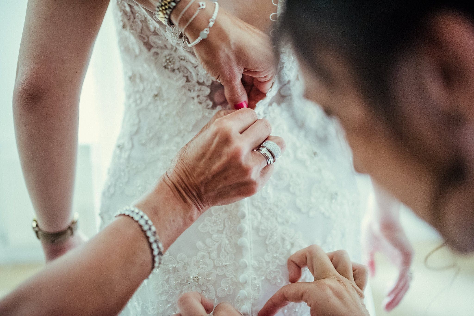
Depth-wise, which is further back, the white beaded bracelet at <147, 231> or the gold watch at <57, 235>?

The gold watch

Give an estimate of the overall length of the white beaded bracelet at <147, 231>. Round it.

Roughly 6 cm

